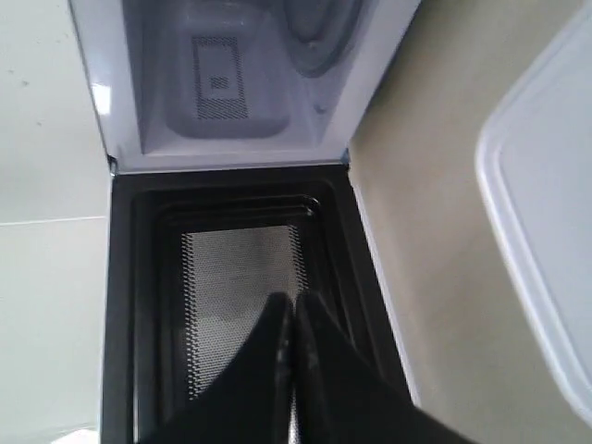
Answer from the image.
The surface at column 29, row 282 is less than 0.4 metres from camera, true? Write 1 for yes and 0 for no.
0
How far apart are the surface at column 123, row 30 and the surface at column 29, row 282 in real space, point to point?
0.762 metres
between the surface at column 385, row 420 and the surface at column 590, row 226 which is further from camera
the surface at column 590, row 226
